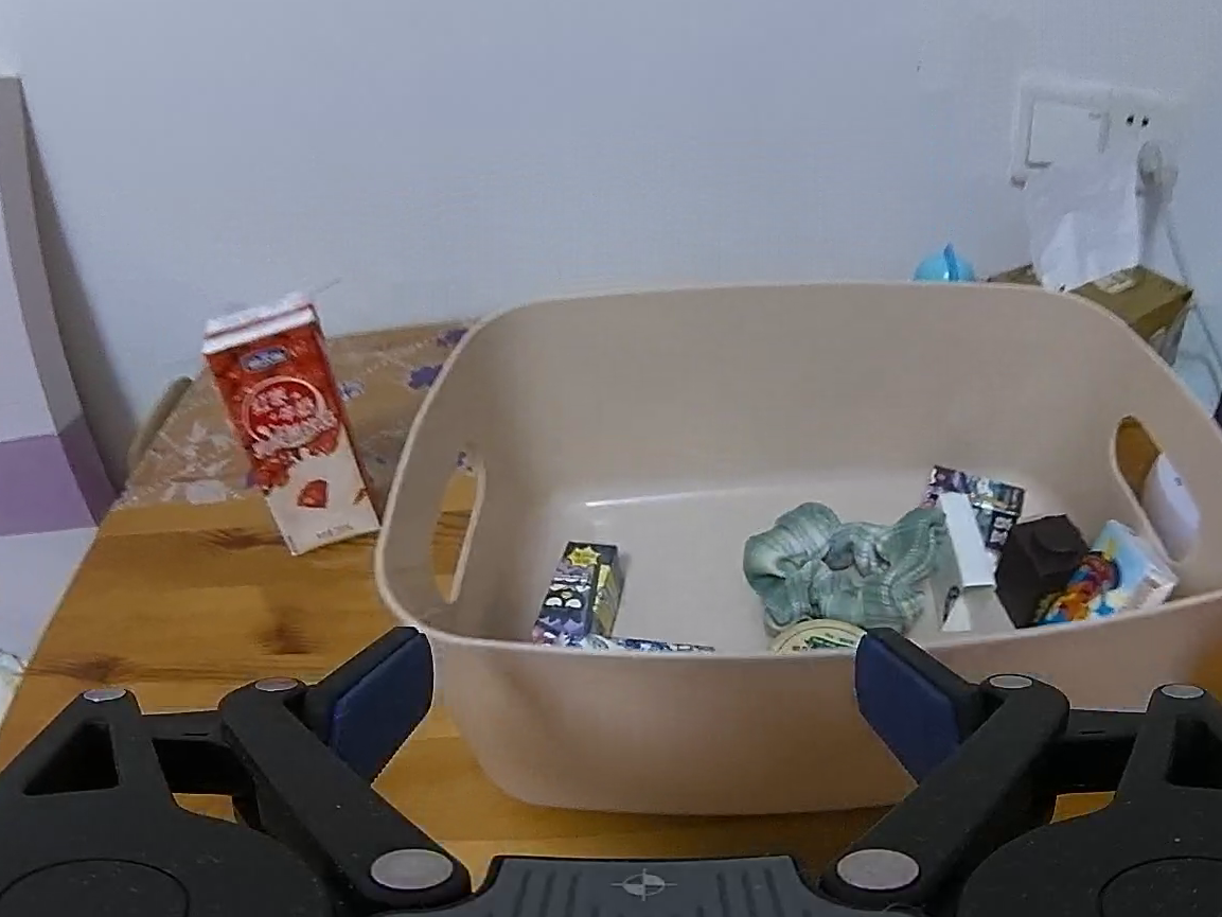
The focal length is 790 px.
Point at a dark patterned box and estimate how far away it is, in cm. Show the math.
Pixel: (583, 594)
Edges: (548, 589), (619, 601)
Size in pixels = √((619 − 548)² + (601 − 589)²) = 72 px
Real size ≈ 3.3 cm
Distance from the camera = focal length × real size / size in pixels = 790 × 3.3 / 72 = 36.2 cm
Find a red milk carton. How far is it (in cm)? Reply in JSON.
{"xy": [289, 421], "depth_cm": 35.9}
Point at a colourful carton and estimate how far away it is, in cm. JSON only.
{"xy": [1110, 579], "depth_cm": 26.7}
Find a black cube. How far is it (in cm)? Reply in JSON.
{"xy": [1038, 567], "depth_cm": 30.6}
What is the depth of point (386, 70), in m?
0.486
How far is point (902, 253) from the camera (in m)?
0.598
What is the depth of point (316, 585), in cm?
38.2
